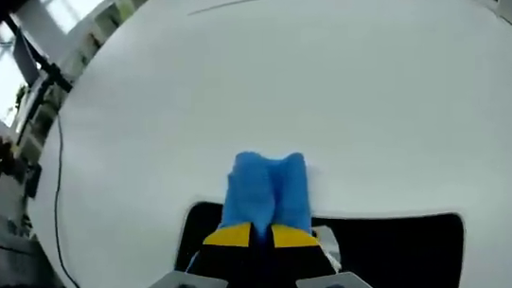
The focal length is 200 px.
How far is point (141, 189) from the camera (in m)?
0.177
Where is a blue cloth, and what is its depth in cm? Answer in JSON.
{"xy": [266, 194], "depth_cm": 11.2}
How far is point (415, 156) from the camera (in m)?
0.122
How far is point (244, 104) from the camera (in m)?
0.195
